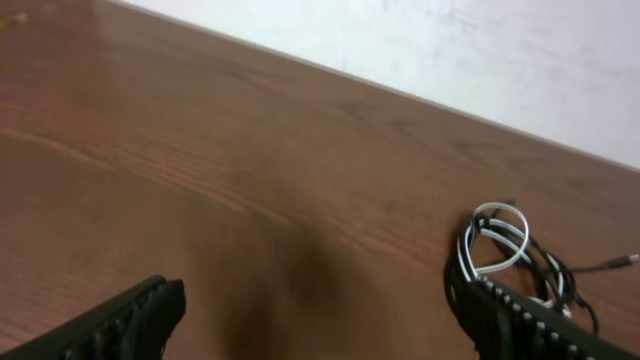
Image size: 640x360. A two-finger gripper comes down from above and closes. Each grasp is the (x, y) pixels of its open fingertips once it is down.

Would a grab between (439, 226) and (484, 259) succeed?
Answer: Yes

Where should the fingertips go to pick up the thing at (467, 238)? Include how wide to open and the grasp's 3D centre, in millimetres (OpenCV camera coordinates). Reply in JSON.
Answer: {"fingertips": [[442, 235], [482, 248]], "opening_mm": 51, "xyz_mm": [168, 74, 388]}

